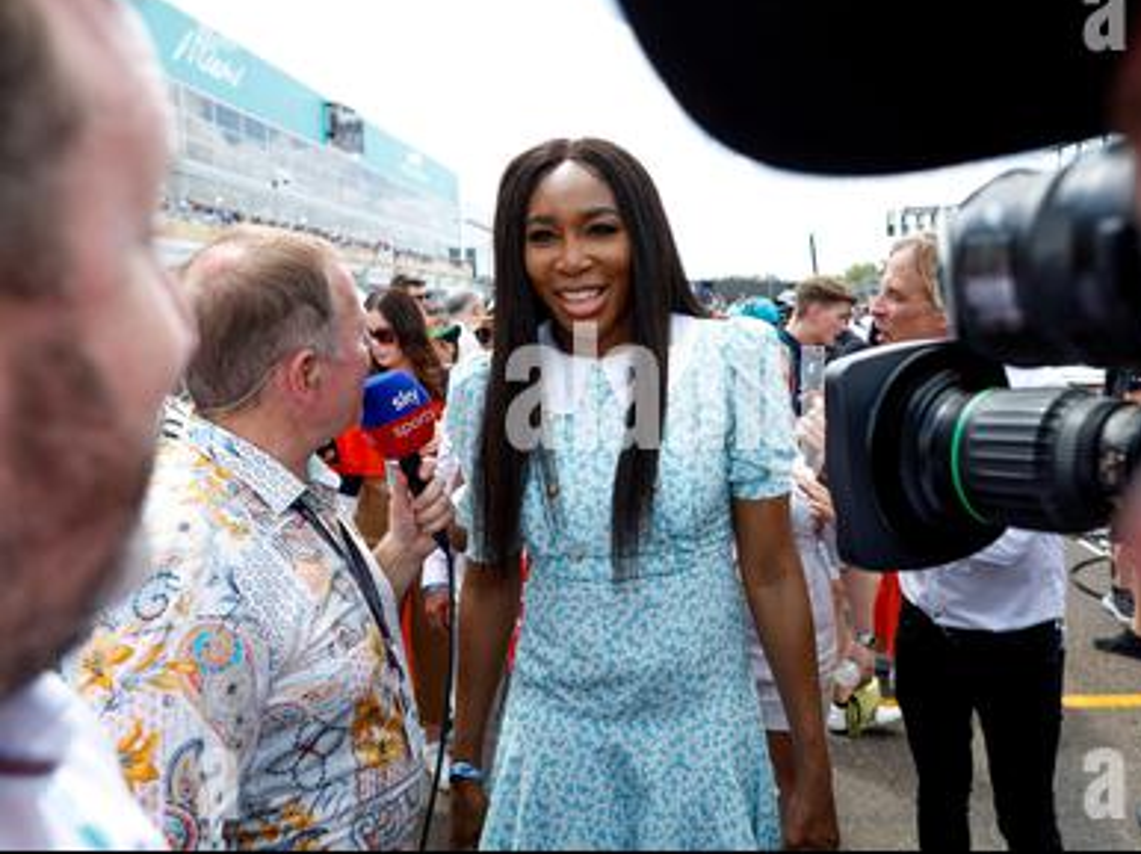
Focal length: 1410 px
the dress puff sleeve near (468, 438) longest dimension: 0.23 meters
the lanyard near (356, 574) real width: 0.02 meters
estimated depth of the dress puff sleeve near (468, 438): 1.63 meters
